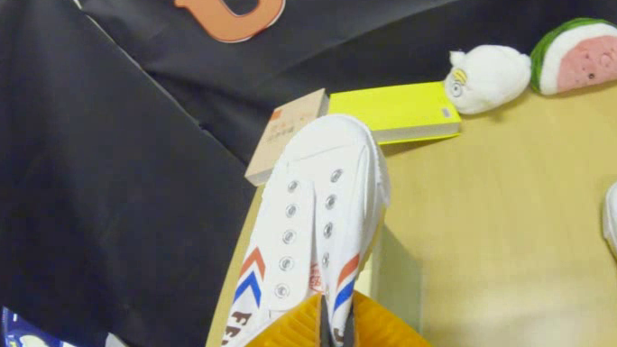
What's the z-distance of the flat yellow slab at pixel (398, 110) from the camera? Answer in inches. The depth is 21.8 inches.
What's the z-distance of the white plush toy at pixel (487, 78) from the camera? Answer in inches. The depth is 17.5 inches.
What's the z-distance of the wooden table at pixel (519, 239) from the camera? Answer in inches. The depth is 12.5 inches.
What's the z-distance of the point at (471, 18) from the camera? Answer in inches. The depth is 22.9 inches.
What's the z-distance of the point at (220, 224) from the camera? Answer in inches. The depth is 40.0 inches.
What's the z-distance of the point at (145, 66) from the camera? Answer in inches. The depth is 34.6 inches.
